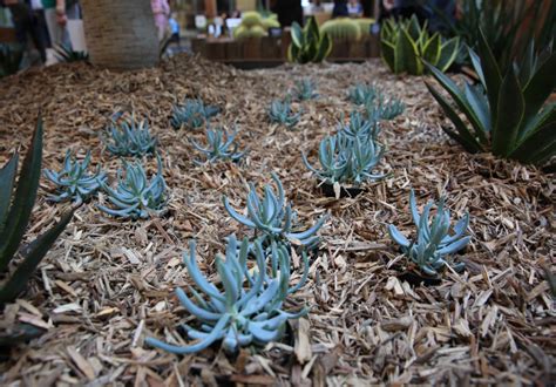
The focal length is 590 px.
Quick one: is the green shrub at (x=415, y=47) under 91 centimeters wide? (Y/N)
Y
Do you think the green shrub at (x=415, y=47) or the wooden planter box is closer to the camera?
the green shrub
